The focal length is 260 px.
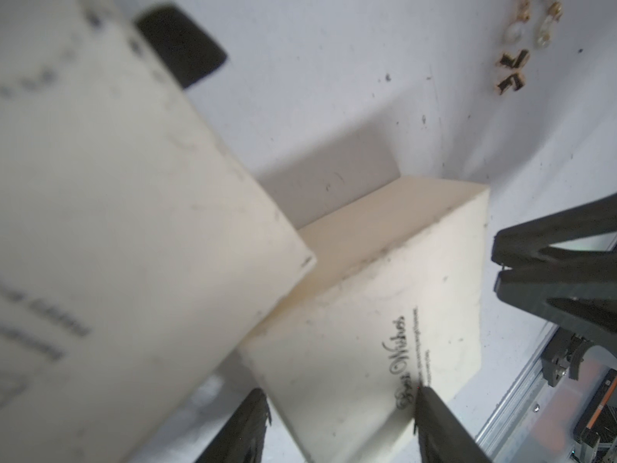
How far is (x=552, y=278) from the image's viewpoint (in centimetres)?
8.8

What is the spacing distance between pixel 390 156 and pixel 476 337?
0.07m

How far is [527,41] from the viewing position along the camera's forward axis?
12.2 centimetres

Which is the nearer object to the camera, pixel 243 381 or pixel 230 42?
pixel 230 42

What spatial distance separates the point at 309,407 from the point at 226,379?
3.6 cm

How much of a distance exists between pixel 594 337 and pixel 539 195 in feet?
0.36

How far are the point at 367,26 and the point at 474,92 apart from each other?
0.210 ft

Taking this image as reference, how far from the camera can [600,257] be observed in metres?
0.08

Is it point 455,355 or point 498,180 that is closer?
point 455,355

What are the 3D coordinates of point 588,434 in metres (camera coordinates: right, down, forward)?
(0.519, 0.352, 0.449)

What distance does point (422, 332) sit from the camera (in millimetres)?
82

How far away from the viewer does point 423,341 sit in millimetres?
83

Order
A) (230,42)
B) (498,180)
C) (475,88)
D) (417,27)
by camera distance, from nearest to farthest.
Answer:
(230,42)
(417,27)
(475,88)
(498,180)

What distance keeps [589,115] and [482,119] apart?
12.4 cm

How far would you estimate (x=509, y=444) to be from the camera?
0.26m

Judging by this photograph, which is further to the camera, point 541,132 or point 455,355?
point 541,132

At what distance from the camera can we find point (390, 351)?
7.7 centimetres

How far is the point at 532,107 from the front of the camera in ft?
0.46

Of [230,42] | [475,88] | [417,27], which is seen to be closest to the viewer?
[230,42]

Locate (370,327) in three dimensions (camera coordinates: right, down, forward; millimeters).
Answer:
(17, 25, 71)

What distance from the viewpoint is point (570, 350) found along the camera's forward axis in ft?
0.83

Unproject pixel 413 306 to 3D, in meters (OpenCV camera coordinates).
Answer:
(0.032, 0.021, 0.077)
